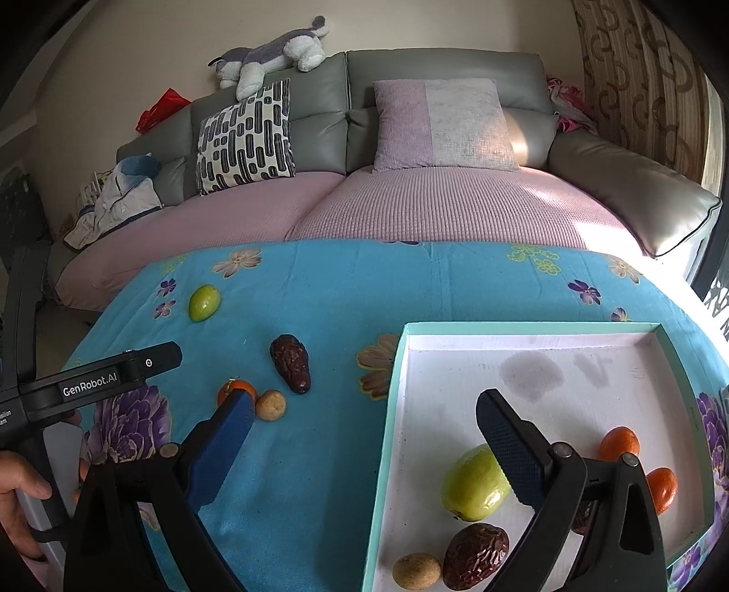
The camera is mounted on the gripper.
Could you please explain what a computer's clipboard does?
It temporarily holds copied or cut content so that it can be pasted elsewhere.
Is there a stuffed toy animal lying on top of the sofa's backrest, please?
Yes, there is.
At what distance from the camera does the green fruit seen at (474, 487) appear? Roughly is fine. Tell me briefly.
The depth is 119 millimeters.
Please report the distance between the lens and the spot at (384, 249). Roughly is fine. Tell me briefly.
The camera is 370 millimeters from the spot at (384, 249).
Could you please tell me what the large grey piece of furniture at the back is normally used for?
Sitting and relaxing
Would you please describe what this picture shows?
Black gripper arms reach over a blue flowered tablecloth with several fruits on it and in a shallow white tray with a teal rim, with a grey sofa and cushions behind.
